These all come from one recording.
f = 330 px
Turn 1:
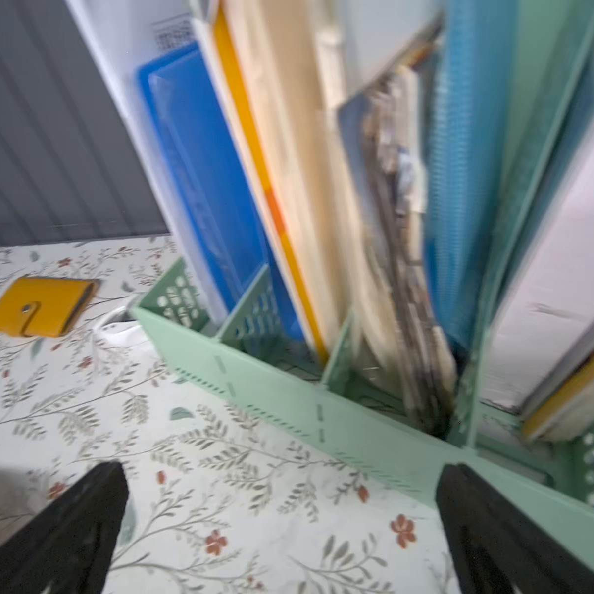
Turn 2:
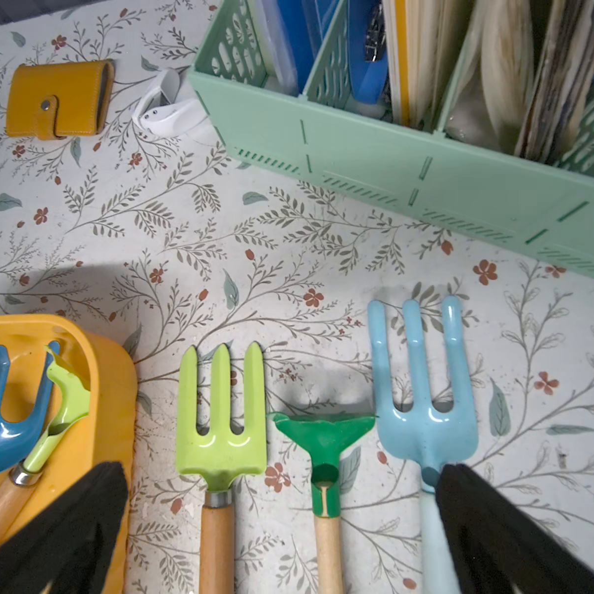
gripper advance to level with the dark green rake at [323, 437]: 10.9 centimeters.
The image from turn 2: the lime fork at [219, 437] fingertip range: 17.5 centimeters.
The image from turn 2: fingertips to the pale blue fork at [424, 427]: 16.9 centimeters.
